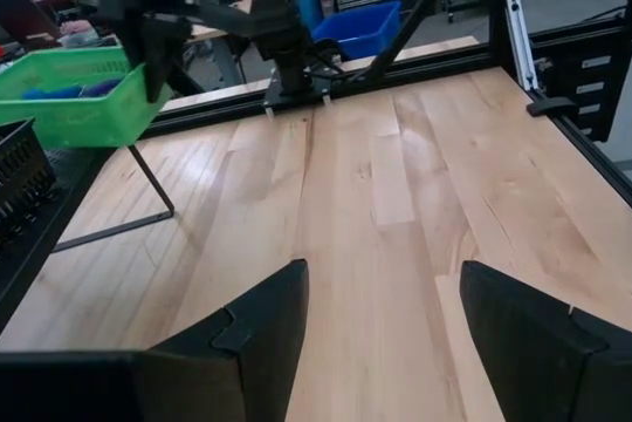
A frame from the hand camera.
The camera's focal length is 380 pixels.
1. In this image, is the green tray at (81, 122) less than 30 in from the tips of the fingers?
yes
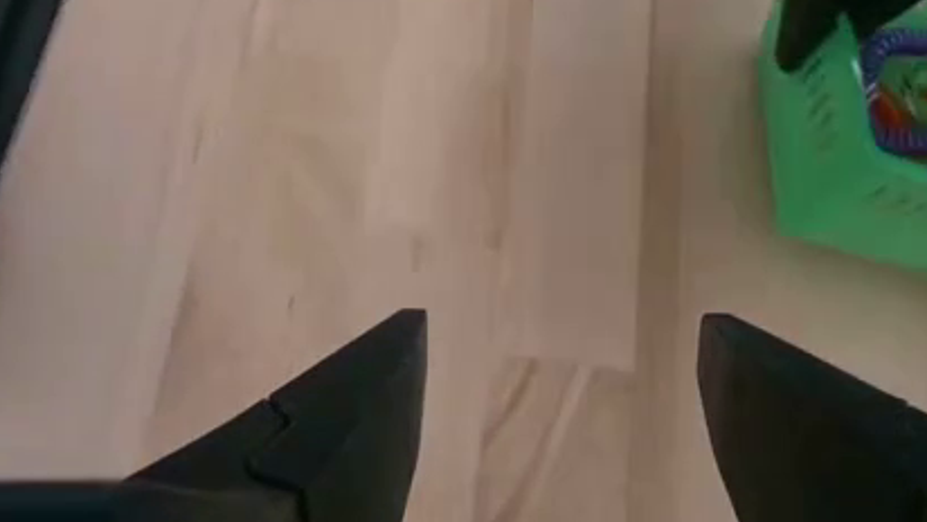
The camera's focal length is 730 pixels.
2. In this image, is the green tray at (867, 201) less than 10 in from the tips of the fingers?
yes
